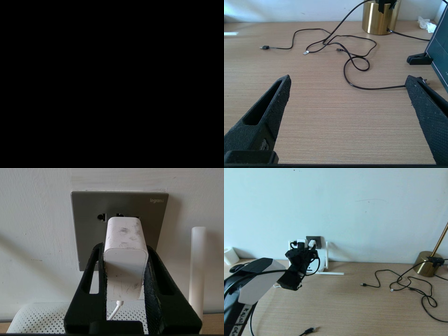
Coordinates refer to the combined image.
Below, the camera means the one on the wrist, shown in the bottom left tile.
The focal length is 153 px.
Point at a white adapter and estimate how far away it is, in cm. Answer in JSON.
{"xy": [125, 262], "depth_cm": 10.4}
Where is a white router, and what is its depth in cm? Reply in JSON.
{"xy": [40, 318], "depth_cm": 19.3}
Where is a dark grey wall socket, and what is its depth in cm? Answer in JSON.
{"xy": [90, 226], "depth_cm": 15.1}
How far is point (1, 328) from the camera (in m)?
0.215
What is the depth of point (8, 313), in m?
0.226
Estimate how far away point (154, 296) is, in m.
0.081
